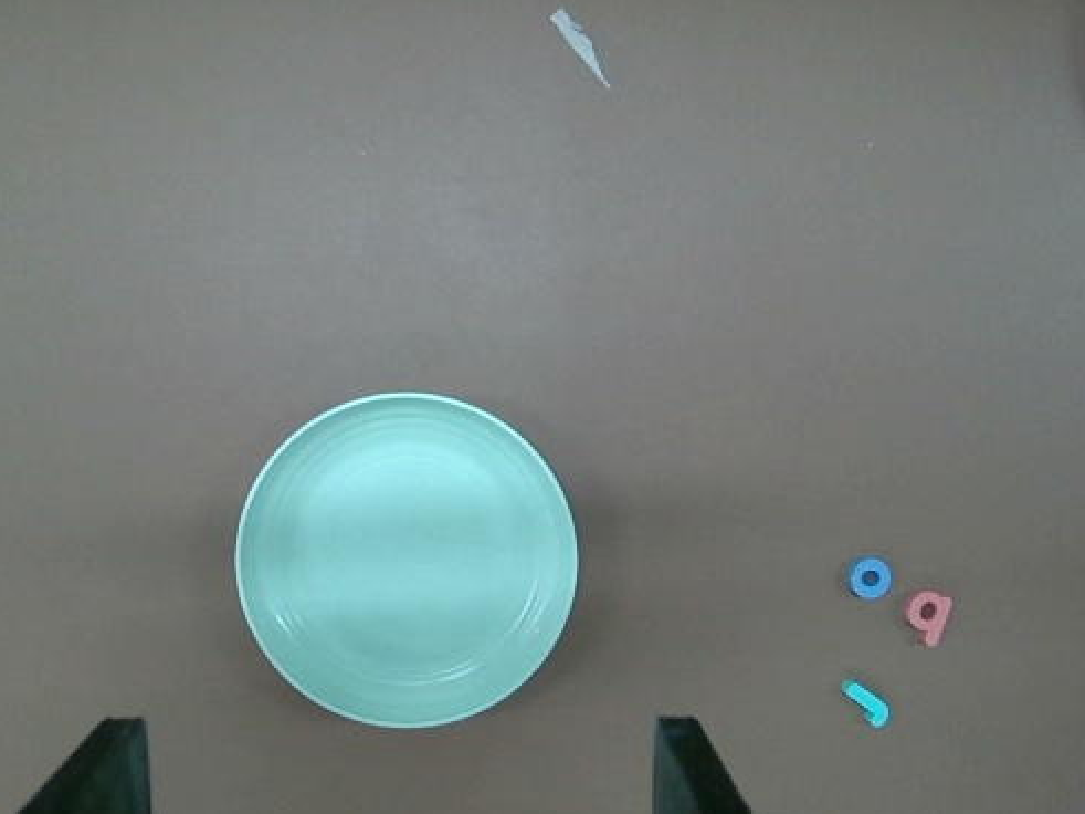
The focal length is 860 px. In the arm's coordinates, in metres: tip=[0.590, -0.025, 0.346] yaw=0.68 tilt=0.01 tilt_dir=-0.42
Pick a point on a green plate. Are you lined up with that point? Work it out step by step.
Green plate: pixel (409, 547)
Spot straight below the gripper: (437, 458)
Error right in the picture ≈ -0.019 m
Error up in the picture ≈ -0.053 m
Picture right, in the arm's axes = (cos(yaw), sin(yaw)) = (cos(0.68), sin(0.68)) = (0.778, 0.629)
Picture up, in the arm's axes = (-sin(yaw), cos(yaw)) = (-0.629, 0.778)
Move = error right * picture right + error up * picture up = -0.019 * (0.778, 0.629) + (-0.053) * (-0.629, 0.778) = (0.019, -0.053) m
Target = tip + move = (0.590, -0.025) + (0.019, -0.053) = (0.609, -0.078) m
Length of the move = sqrt(0.019^2 + (-0.053)^2) = 0.056 m
Lined up (within 0.02 m)? 0.056 >= 0.02, so no
